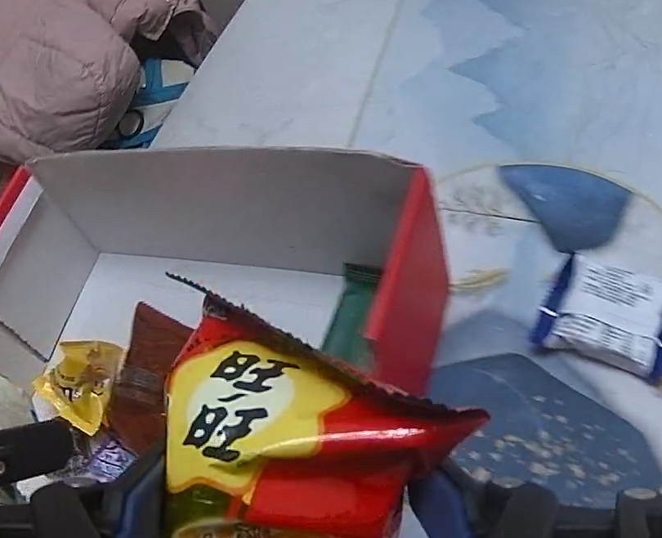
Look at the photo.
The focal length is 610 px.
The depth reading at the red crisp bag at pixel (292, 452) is 0.117m.
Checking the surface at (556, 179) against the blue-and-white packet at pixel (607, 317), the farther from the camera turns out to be the surface at (556, 179).
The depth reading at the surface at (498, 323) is 0.342m.
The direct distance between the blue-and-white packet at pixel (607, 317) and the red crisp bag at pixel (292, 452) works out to 0.248m.
